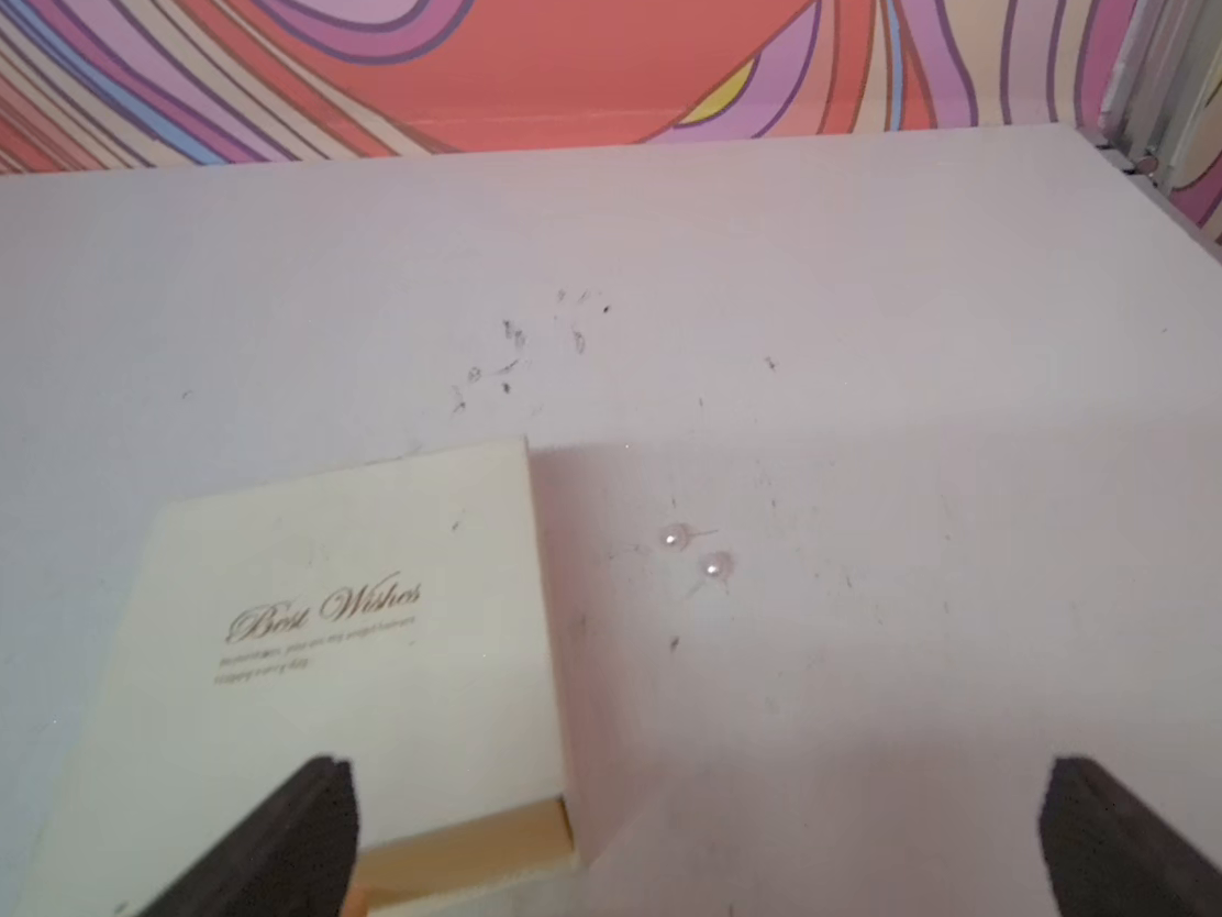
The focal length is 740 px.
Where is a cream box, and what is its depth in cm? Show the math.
Pixel: (348, 667)
Endpoints: (76, 745), (556, 683)
Size in pixels = sqrt((556 - 76)^2 + (745 - 683)^2) = 484 px
True size: about 9.0 cm
Distance from the camera = focal length * true size / size in pixels = 740 * 9.0 / 484 = 13.8 cm
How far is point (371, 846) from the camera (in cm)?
12.6
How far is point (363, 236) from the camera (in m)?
0.34
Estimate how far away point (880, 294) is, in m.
0.31
